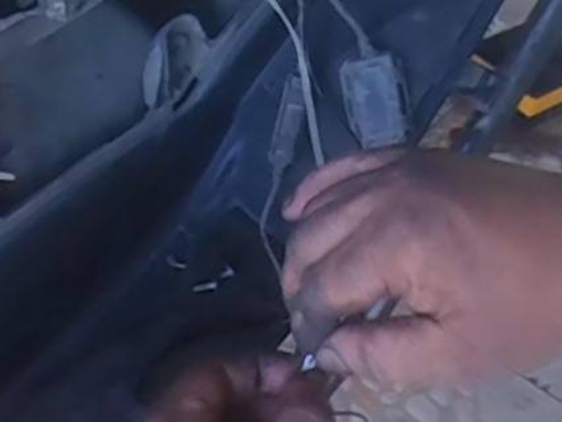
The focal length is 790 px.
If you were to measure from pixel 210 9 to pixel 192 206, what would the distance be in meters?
0.15

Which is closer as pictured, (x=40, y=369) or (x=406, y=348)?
(x=406, y=348)

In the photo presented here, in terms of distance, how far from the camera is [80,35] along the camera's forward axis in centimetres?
46.1

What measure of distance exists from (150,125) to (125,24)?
0.07 m

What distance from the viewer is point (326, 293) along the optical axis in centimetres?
29.2

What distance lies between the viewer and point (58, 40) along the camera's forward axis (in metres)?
0.44

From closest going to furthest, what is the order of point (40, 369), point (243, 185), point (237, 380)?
point (237, 380) → point (40, 369) → point (243, 185)

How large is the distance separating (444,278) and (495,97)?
0.28 m

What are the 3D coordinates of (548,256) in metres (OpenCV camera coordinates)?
(0.091, 0.016, 0.274)

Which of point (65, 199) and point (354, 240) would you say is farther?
point (65, 199)

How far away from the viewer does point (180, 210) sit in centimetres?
57.3

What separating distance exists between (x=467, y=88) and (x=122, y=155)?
0.749ft

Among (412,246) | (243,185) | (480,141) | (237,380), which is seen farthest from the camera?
(243,185)

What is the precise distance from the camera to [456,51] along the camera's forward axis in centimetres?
53.2

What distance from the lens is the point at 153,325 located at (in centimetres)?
50.6

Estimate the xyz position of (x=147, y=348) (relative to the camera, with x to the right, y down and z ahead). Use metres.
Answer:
(-0.083, 0.085, 0.491)

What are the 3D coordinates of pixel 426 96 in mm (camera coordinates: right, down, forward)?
(97, -77, 537)

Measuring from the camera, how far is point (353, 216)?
11.67 inches

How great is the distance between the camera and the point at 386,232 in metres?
0.28

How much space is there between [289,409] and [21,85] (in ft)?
0.77

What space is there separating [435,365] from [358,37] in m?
0.29

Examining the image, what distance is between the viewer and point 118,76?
0.49 meters
